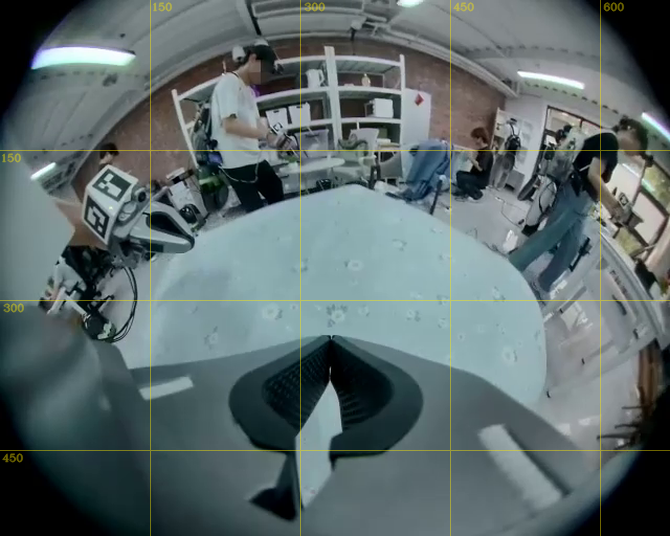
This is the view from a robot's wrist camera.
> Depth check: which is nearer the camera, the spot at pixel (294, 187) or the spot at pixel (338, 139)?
the spot at pixel (338, 139)
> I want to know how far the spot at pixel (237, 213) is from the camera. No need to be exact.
about 2.2 m
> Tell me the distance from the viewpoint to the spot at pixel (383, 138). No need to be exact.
about 2.0 m
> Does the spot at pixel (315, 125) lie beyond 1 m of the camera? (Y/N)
Y
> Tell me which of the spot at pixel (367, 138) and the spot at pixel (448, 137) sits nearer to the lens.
the spot at pixel (367, 138)
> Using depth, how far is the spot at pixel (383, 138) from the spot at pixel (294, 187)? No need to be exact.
about 1.6 m
